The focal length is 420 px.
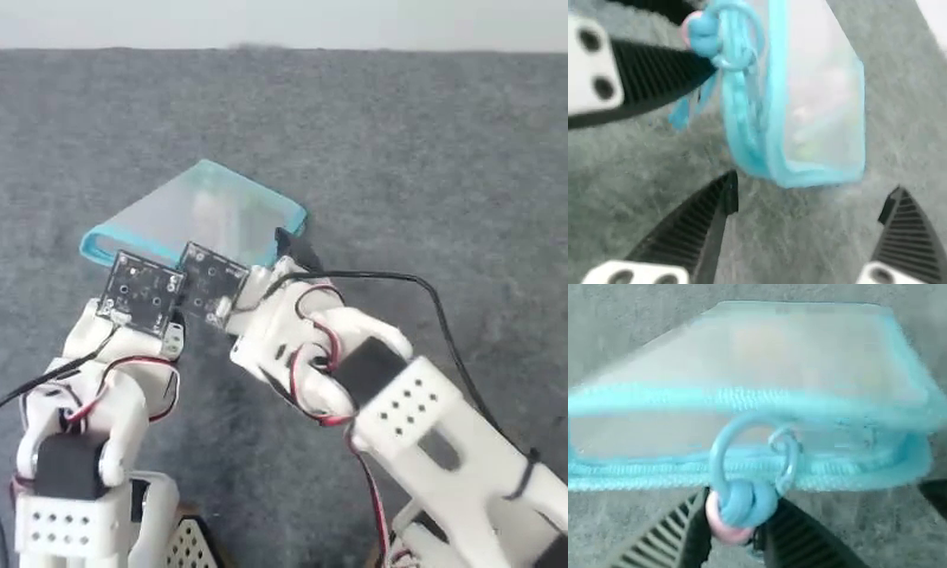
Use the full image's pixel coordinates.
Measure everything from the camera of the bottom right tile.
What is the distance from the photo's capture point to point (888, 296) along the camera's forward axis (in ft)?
1.00

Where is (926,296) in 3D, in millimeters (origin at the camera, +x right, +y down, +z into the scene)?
(119, -92, 294)

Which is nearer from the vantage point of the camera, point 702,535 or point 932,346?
point 702,535

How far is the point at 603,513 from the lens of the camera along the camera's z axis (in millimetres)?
275

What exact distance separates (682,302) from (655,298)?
2.9cm

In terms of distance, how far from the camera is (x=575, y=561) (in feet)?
0.86

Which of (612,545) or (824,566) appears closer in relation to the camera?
(824,566)

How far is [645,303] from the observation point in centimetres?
37.0

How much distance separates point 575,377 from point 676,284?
12.0 centimetres

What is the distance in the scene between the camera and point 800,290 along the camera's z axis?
33.0cm

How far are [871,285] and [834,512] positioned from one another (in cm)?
17.8

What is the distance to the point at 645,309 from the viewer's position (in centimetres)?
36.6

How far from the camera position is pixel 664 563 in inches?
3.56

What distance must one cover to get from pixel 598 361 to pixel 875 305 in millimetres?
226

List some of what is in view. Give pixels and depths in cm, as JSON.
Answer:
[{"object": "pink bead", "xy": [726, 530], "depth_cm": 11.2}]

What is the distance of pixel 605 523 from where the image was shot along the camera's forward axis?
0.887 feet

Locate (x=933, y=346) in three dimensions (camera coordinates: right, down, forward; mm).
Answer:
(115, -52, 272)

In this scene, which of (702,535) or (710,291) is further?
(710,291)
